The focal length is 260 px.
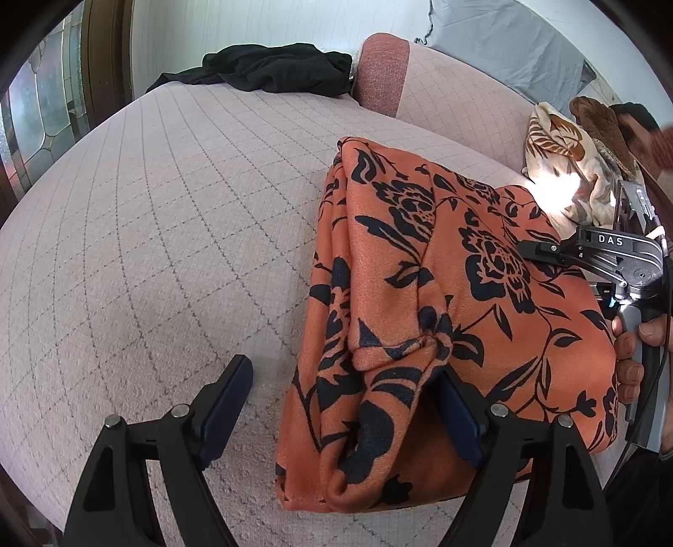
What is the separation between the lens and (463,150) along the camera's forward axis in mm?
448

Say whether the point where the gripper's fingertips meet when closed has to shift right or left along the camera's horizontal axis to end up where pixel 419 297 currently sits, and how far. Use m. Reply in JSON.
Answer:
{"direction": "right", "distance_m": 0.037}

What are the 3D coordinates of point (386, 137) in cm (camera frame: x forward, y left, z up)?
(35.1, -8.1, 23.6)

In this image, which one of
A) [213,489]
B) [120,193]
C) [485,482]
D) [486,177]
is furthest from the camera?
[486,177]

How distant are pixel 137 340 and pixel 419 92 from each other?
613 mm

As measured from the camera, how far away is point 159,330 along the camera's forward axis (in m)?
0.127

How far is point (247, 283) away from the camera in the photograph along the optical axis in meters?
0.159

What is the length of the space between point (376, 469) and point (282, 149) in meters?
0.299

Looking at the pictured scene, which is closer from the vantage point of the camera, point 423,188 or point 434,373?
point 434,373

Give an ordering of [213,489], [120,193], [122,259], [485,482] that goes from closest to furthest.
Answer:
[485,482] < [213,489] < [122,259] < [120,193]

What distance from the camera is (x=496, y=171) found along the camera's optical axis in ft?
1.439

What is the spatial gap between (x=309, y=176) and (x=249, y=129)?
0.438 feet

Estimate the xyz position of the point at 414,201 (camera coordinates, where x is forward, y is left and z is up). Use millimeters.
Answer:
(151, -50, 54)

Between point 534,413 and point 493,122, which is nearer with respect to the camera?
point 534,413

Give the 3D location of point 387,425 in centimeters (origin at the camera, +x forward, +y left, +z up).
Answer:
(7.5, -1.7, -4.5)

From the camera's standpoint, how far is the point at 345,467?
7.3 centimetres

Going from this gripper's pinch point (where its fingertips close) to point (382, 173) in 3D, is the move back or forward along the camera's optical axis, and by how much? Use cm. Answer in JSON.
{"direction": "forward", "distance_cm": 2.9}

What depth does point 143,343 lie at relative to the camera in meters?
0.119

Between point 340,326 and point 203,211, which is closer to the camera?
point 340,326

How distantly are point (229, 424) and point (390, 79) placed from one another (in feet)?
1.978

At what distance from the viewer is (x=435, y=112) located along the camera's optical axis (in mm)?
443

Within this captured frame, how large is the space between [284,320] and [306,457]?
82 millimetres

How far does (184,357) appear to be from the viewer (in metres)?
0.123

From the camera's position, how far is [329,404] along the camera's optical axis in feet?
0.286

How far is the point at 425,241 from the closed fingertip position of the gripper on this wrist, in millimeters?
77

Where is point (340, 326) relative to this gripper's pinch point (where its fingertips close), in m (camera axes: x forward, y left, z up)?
(-0.025, -0.002, 0.019)

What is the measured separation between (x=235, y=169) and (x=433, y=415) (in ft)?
0.842
